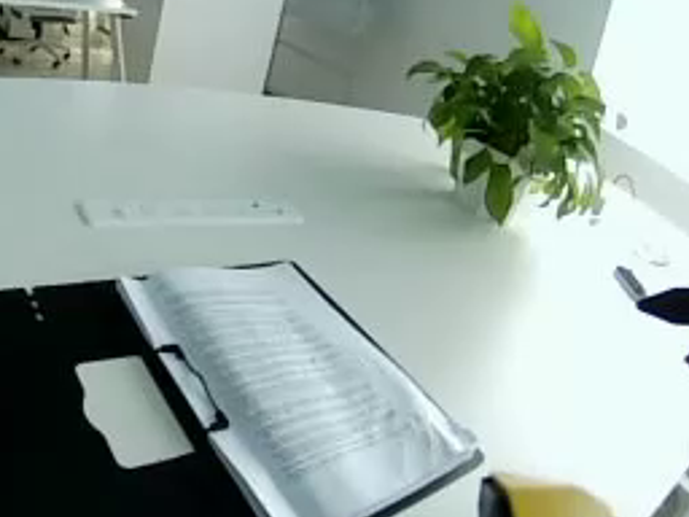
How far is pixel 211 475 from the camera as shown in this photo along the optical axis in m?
0.366

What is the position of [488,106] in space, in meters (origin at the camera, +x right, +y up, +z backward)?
(0.265, 0.255, -0.958)

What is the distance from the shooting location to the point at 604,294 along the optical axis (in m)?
0.944

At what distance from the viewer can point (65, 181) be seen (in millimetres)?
653

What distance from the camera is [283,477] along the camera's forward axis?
1.233 ft

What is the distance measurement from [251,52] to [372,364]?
9.801 feet

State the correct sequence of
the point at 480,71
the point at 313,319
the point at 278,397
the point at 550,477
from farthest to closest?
the point at 480,71 → the point at 313,319 → the point at 550,477 → the point at 278,397

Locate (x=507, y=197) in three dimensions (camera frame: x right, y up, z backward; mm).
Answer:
(282, 97, -940)

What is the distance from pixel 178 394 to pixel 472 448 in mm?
254

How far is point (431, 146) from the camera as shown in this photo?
4.650 ft

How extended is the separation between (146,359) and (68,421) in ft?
0.319

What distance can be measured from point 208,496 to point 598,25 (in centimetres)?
271.3

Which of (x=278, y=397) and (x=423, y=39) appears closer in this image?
(x=278, y=397)

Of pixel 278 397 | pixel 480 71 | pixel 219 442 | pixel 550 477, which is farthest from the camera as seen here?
pixel 480 71

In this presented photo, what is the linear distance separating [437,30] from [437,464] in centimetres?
294.9

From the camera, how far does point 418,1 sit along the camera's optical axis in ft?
10.021

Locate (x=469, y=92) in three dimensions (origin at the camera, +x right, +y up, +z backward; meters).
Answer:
(0.241, 0.289, -0.994)

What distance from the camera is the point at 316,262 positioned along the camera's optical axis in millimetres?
684

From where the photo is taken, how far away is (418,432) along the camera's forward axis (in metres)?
0.461

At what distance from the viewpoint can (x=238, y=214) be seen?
73.2cm

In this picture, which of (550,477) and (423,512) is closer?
(423,512)

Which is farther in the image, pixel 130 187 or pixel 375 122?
pixel 375 122

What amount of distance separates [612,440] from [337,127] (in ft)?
3.004
